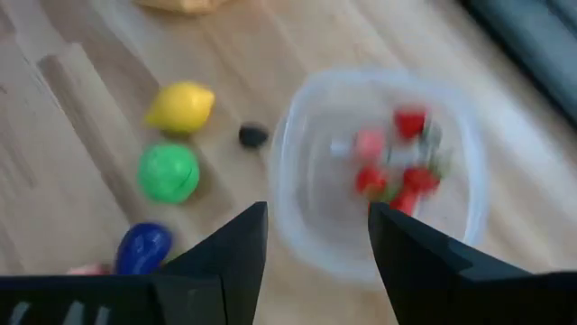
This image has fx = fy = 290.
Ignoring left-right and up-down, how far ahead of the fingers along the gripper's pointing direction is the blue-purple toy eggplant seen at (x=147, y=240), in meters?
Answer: 0.099 meters.
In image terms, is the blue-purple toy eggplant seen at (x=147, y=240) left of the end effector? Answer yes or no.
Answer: Yes.
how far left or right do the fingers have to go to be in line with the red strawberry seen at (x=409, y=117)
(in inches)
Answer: Right by 3.9 inches.
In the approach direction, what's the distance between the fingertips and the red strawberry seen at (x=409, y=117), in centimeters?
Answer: 17.8 centimeters.
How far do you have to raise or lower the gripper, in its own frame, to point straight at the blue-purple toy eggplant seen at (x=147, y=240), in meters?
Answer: Down by 0.082 meters.
